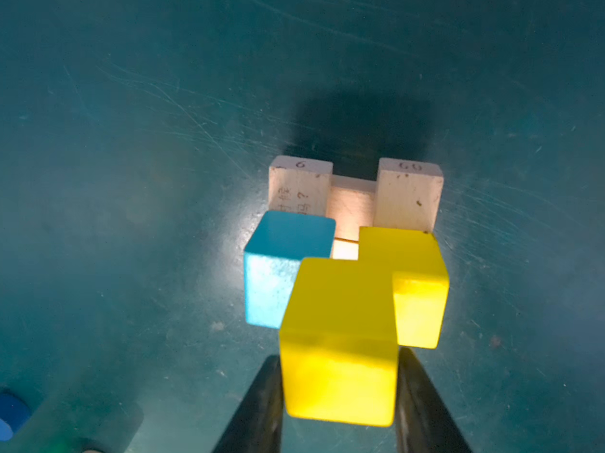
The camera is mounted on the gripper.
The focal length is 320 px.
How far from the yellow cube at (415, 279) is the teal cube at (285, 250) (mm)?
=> about 44 mm
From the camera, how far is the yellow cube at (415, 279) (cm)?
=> about 10.7 cm
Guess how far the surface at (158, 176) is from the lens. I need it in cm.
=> about 17.7 cm
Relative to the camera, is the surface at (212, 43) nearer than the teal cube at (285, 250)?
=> no
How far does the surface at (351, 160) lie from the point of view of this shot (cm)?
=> about 15.2 cm
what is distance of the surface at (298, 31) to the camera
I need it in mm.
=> about 130 mm
